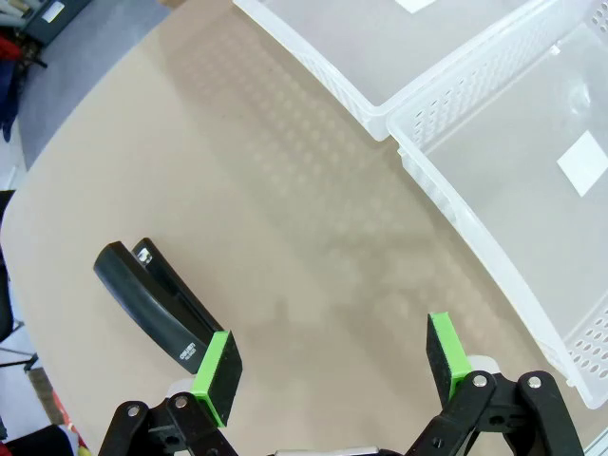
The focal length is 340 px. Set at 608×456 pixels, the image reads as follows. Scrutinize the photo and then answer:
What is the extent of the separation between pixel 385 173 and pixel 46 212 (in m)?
0.367

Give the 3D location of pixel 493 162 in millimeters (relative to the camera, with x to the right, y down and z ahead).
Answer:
(139, -53, 227)

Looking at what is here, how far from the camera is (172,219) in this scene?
278 mm

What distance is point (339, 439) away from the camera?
231 millimetres

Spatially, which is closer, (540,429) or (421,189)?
(540,429)

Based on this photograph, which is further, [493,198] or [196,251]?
[196,251]

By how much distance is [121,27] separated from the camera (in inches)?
61.24

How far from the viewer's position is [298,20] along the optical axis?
0.272m

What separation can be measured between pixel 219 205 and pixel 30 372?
177.6 centimetres

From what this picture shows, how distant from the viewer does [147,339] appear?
0.273 metres

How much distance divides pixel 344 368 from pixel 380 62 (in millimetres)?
240

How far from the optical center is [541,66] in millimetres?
223

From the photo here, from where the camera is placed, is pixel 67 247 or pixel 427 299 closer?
pixel 427 299

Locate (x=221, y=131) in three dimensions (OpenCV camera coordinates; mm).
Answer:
(-71, -86, 277)

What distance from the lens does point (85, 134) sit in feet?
1.035

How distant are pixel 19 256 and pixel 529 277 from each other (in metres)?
0.536

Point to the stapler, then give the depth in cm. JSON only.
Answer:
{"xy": [152, 299], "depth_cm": 22.2}

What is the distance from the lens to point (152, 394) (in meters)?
0.268
